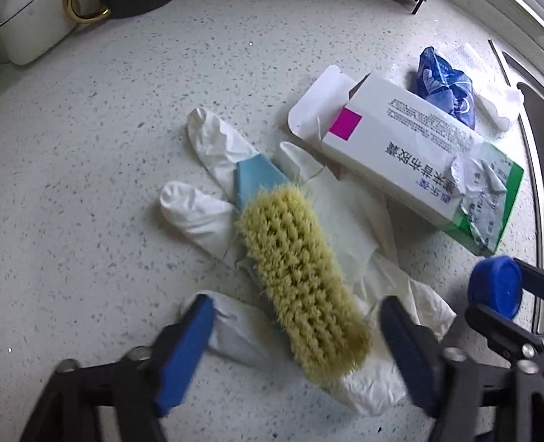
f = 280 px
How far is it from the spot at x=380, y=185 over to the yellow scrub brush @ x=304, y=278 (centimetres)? 5.9 cm.
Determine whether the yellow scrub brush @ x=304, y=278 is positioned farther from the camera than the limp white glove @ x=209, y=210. No.
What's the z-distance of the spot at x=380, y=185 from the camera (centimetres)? 12.5 cm.
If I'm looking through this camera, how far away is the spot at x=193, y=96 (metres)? 0.155 m.
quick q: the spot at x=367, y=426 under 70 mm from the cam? No.
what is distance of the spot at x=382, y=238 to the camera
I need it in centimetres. 14.0 cm.
